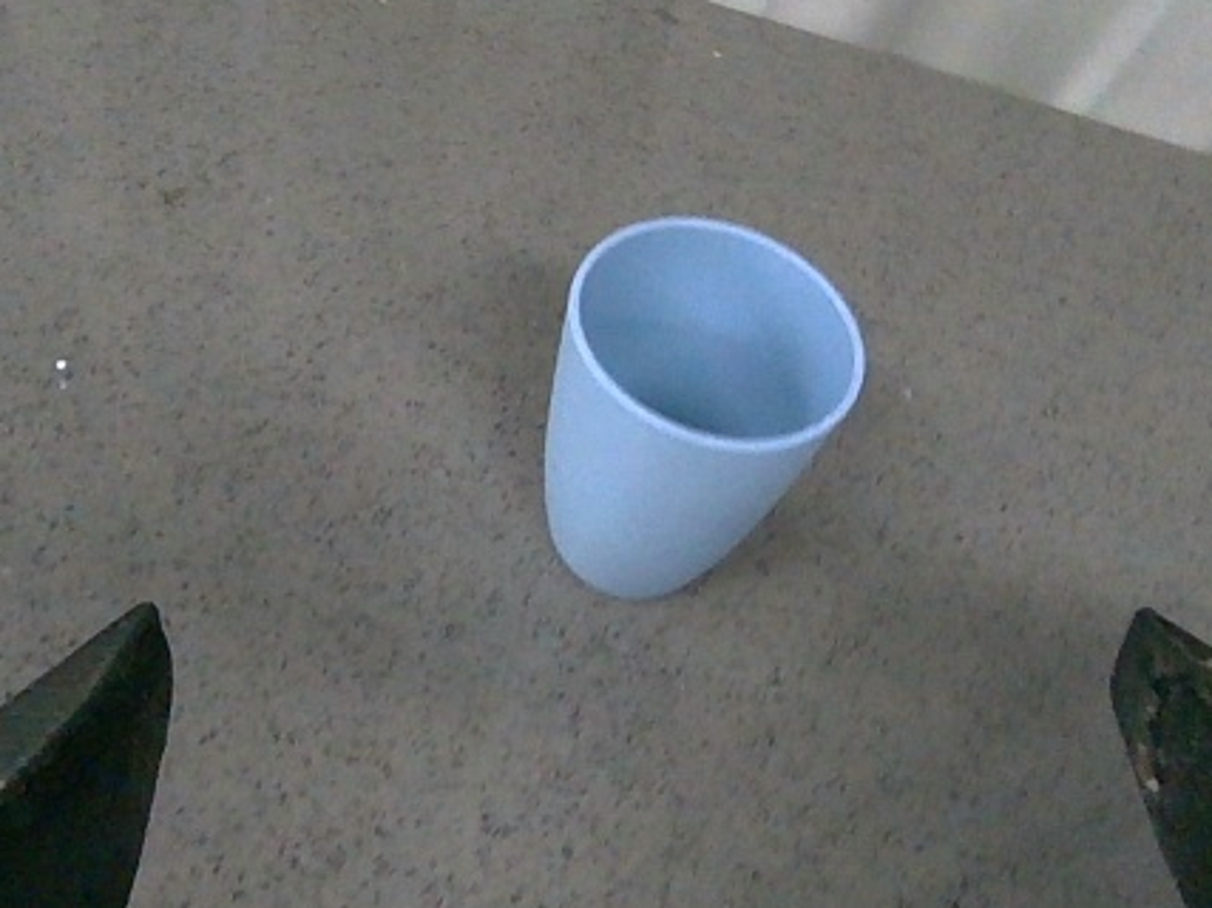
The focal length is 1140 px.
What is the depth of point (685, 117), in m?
0.511
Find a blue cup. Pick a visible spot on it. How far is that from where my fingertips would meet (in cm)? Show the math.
Where the fingertips would meet: at (626, 650), depth ≈ 10.2 cm
Blue cup: at (708, 373), depth ≈ 35.0 cm
Ahead = object depth - fingertip depth = 35.0 - 10.2 = 24.8 cm
Right of the fingertips ≈ 4.7 cm
Down from the fingertips ≈ -3.3 cm
Distance = sqrt(ahead^2 + right^2 + down^2) = sqrt(24.8^2 + 4.7^2 + (-3.3)^2) = 25.5 cm
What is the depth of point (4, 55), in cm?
46.8
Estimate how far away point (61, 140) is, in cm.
44.2
